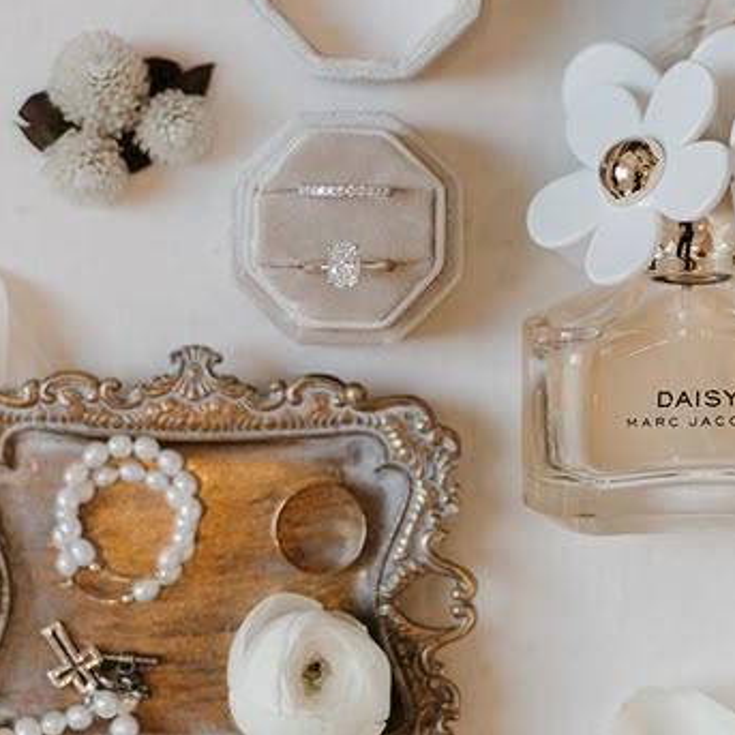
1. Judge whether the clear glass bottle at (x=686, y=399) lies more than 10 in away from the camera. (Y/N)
Y
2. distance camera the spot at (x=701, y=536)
about 29.6 in
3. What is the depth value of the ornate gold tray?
about 28.9 in
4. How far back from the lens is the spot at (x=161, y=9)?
about 29.3 in
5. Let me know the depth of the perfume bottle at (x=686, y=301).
about 28.6 in
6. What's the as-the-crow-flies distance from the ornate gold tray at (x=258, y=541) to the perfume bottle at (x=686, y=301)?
about 4.8 in
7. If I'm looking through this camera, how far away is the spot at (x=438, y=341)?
about 29.4 in
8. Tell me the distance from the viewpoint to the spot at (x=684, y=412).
about 28.5 in
